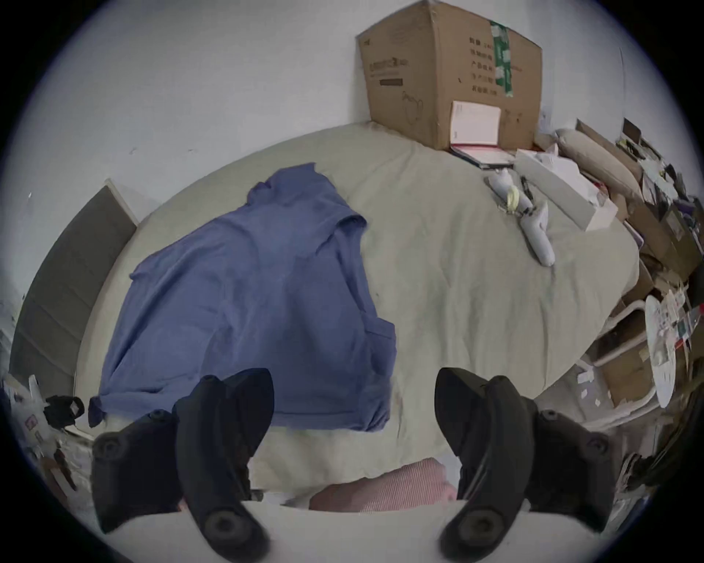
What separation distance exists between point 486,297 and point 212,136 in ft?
3.95

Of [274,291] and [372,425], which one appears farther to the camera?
[274,291]

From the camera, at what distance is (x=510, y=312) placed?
0.657 ft

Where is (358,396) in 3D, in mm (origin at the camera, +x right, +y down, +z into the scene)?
(6, 106, 174)

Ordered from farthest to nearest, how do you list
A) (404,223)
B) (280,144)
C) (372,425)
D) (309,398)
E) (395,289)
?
(280,144)
(404,223)
(395,289)
(309,398)
(372,425)

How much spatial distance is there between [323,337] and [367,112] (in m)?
1.13

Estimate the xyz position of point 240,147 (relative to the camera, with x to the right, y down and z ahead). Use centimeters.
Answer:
(-55.0, -66.7, 79.5)

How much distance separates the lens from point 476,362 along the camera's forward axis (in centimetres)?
17.7

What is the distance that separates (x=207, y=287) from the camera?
29.8cm

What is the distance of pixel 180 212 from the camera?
0.57 m

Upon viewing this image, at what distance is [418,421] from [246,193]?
60.7cm

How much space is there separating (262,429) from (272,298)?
196mm

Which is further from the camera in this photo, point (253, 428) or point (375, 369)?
point (375, 369)

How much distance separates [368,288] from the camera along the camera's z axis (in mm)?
248

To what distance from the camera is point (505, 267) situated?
23.9 cm

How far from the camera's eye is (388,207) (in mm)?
345

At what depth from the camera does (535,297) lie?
0.666ft

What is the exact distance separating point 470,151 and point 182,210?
38.99 inches

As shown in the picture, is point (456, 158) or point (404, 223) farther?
point (456, 158)

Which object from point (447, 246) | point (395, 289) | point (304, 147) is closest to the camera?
point (395, 289)

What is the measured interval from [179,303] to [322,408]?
1.044 ft

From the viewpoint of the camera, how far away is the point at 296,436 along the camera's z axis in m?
0.16

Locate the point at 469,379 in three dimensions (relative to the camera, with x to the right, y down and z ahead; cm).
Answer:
(5.4, 4.5, 7.9)
